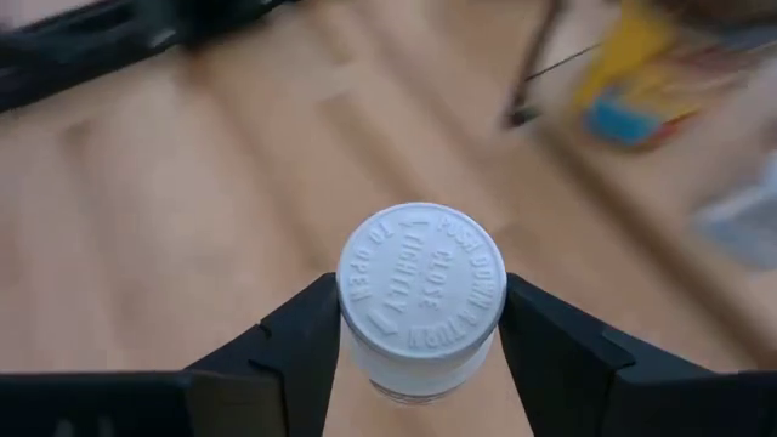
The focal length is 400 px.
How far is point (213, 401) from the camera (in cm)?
4.0
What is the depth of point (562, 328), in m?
0.07
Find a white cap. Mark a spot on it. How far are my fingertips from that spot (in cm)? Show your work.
Where the fingertips would meet: pixel (424, 287), depth: about 10.9 cm
White cap: pixel (421, 277), depth: about 9.8 cm
Ahead = object depth - fingertip depth = 9.8 - 10.9 = -1.1 cm
Right of the fingertips: about -0.2 cm
Down from the fingertips: about -0.4 cm
Total distance = sqrt(ahead^2 + right^2 + down^2) = sqrt((-1.1)^2 + (-0.2)^2 + (-0.4)^2) = 1.2 cm
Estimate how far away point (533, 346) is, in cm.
8.4
